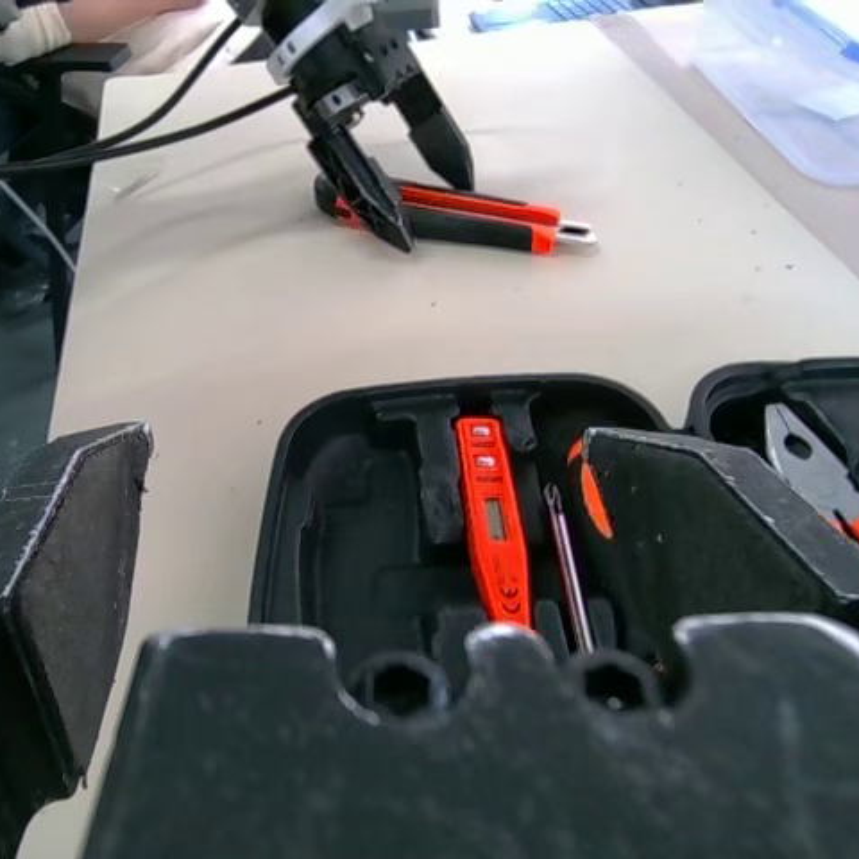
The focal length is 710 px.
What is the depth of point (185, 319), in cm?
35.8
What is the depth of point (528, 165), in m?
0.431
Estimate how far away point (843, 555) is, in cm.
6.1
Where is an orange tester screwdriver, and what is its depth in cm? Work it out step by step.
Pixel: (491, 537)
Endpoints: (465, 527), (520, 517)
Size in pixels = sqrt((520 - 465)^2 + (527 - 517)^2) = 56 px
Real size ≈ 1.9 cm
Depth = focal length * real size / size in pixels = 710 * 1.9 / 56 = 24.1 cm
